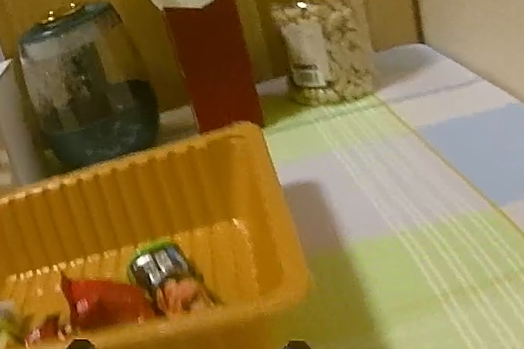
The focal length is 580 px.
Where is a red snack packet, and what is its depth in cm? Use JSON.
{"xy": [97, 302], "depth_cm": 33.8}
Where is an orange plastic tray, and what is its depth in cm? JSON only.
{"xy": [209, 193], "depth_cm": 44.2}
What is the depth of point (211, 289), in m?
0.384
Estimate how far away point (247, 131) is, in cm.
42.3
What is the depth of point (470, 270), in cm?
32.4
